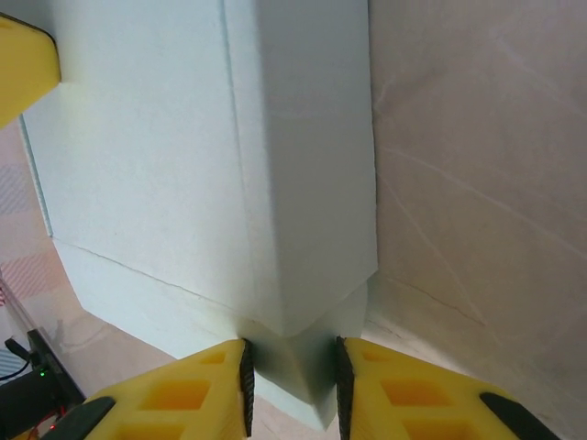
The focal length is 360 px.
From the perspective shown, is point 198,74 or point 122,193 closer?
point 198,74

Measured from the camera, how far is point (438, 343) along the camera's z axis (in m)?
0.094

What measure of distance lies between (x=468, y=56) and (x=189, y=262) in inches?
3.28

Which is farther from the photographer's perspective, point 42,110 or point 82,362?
point 82,362

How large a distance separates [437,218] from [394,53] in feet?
0.131

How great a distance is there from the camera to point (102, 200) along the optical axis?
4.90 inches

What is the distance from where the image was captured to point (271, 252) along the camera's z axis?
0.254 feet

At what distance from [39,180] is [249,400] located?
0.451 feet

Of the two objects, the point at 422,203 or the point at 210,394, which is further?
the point at 422,203

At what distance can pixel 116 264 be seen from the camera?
13.5 centimetres

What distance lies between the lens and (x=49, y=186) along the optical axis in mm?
151

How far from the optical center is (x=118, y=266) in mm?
134

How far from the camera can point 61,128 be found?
0.128 meters

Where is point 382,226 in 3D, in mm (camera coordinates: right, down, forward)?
(25, 1, 96)

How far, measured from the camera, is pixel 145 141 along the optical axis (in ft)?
0.315

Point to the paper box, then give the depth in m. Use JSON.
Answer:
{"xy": [183, 156], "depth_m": 0.087}

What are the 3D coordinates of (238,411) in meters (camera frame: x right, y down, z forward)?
(-0.010, 0.037, 0.069)

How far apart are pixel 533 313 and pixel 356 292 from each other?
4.1 centimetres
